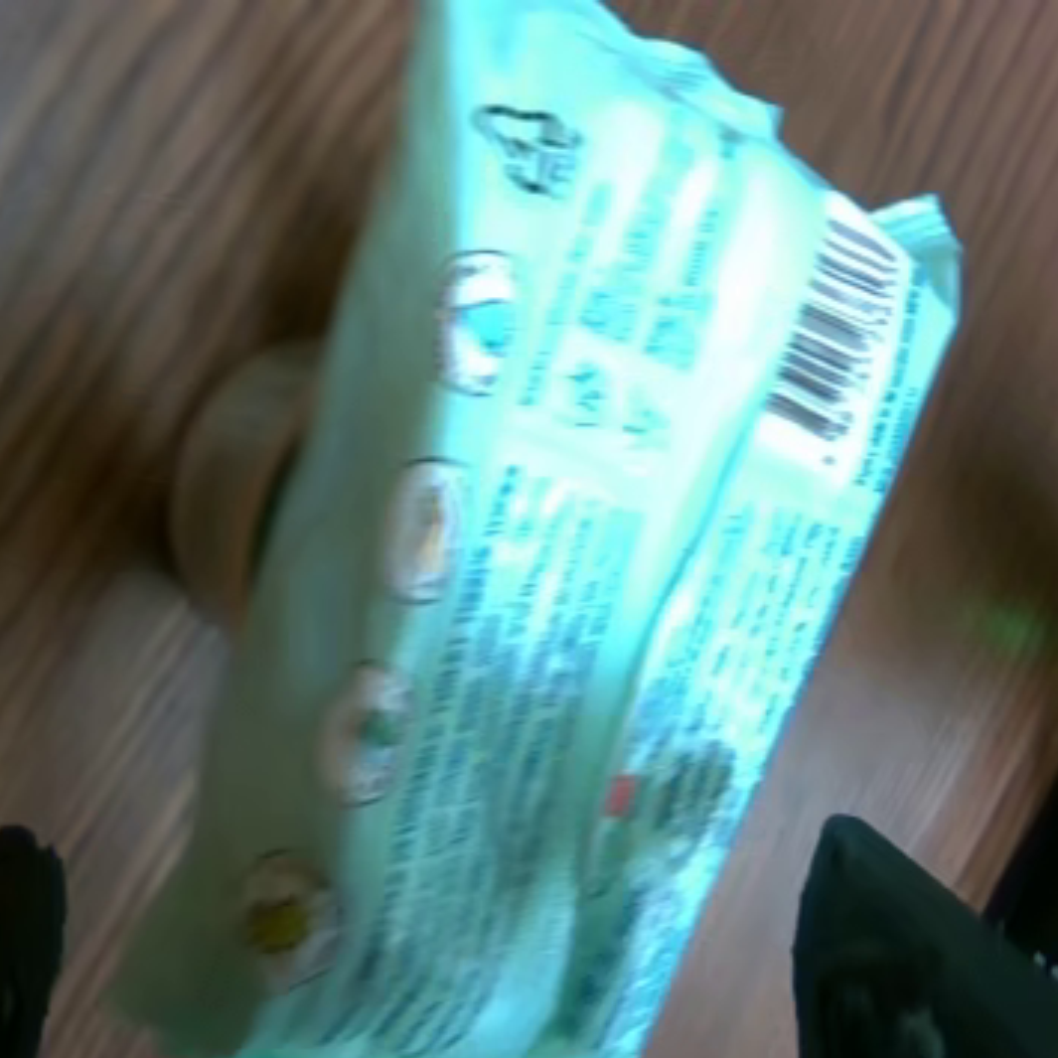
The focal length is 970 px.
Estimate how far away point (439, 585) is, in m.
0.090
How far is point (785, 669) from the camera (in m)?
0.114
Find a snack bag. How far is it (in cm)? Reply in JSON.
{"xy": [633, 353], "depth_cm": 9.7}
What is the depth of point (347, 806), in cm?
8.9
